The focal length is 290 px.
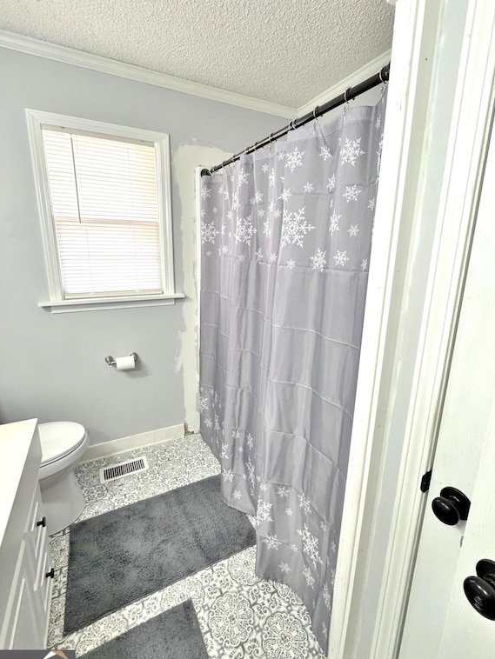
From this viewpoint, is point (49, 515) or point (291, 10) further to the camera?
point (49, 515)

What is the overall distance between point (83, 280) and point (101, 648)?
1.68 meters

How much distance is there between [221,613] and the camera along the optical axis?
124 cm

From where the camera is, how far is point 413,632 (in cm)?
73

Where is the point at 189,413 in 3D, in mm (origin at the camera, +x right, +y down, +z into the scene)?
(-461, 652, 2333)

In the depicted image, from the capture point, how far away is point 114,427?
6.84 ft

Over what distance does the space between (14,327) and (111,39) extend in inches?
63.0

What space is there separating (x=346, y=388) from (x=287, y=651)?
1.02 m

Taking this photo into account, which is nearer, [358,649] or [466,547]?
[466,547]

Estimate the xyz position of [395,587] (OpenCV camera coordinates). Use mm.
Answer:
(389, 678, 817)

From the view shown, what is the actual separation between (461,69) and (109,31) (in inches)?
63.7

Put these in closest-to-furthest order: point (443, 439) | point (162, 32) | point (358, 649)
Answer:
point (443, 439) < point (358, 649) < point (162, 32)

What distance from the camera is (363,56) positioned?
1480mm

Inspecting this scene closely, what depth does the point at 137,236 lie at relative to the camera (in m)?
1.88

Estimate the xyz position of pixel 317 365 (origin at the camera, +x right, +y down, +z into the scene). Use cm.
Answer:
(25, 13, 108)

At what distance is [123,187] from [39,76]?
624mm

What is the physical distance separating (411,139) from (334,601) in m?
1.37

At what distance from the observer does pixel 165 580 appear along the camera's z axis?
4.43ft

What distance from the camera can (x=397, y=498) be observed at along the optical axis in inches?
30.8

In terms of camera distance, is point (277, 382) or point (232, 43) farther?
point (232, 43)

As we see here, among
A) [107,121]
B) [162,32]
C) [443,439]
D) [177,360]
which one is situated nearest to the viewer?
[443,439]

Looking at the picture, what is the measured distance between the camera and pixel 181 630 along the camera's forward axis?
1.18 meters

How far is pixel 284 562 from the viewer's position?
51.9 inches
